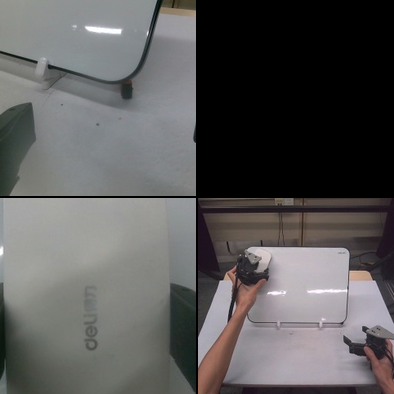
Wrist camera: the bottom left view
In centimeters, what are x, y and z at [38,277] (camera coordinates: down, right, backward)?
(-0.7, -2.1, -8.5)

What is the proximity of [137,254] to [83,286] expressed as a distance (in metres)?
0.023

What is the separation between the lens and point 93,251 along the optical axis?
3.50 inches

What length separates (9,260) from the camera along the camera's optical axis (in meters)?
0.084

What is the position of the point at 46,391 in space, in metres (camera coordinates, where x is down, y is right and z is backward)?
(0.034, -0.019, -0.087)

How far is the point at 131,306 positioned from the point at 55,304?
27 millimetres

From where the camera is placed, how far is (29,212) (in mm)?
86

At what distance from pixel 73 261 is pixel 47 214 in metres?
0.020

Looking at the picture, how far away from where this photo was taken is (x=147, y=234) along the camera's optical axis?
94 mm

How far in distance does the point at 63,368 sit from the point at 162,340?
0.038 metres

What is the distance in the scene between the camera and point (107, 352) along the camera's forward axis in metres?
0.090

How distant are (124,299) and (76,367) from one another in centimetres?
3.0

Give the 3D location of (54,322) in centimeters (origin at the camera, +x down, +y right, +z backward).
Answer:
(0.9, -1.6, -8.6)

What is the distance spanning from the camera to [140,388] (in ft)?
0.305

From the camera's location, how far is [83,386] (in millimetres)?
88

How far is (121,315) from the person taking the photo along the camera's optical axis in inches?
3.58

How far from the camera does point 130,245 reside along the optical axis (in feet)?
0.302
